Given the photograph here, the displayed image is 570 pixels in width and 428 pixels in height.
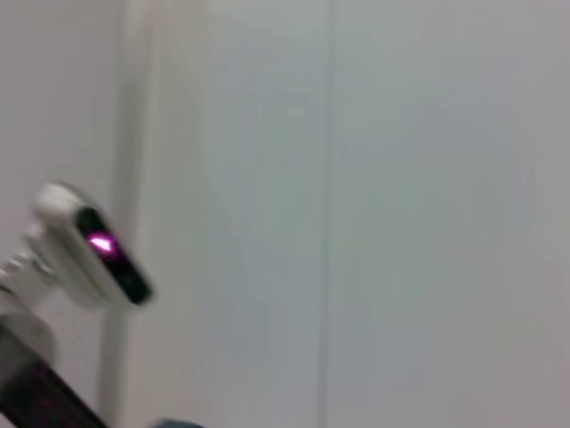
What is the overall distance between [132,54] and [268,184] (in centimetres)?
67.1

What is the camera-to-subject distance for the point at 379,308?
60.1 cm

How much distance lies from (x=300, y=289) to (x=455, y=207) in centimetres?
25.2

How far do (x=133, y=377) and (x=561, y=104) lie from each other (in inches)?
38.43

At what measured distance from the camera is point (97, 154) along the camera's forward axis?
132.4cm

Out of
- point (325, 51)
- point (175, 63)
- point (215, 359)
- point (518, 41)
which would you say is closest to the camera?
point (518, 41)

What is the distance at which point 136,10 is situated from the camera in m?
1.311

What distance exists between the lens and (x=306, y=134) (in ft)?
2.415

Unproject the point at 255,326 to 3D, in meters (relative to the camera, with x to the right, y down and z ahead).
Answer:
(-0.038, 0.146, 0.807)

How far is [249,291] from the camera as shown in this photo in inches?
32.59

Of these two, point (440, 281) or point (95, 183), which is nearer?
point (440, 281)

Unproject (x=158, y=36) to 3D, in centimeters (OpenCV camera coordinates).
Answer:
(-23.9, -33.8, 119.1)

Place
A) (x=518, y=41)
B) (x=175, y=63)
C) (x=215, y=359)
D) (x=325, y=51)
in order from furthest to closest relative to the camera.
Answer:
(x=175, y=63) → (x=215, y=359) → (x=325, y=51) → (x=518, y=41)

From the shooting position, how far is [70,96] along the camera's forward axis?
4.310 ft

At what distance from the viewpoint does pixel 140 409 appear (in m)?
1.153

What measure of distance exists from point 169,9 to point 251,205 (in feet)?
1.658

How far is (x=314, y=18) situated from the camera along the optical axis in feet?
2.378

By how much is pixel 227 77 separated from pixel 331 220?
1.159 feet

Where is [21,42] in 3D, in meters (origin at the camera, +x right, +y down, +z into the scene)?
(-0.540, -0.353, 1.301)

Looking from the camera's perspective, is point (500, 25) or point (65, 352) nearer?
point (500, 25)

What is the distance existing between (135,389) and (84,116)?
1.869 feet

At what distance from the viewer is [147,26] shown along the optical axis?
1.252 meters

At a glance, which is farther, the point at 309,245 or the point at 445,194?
the point at 309,245
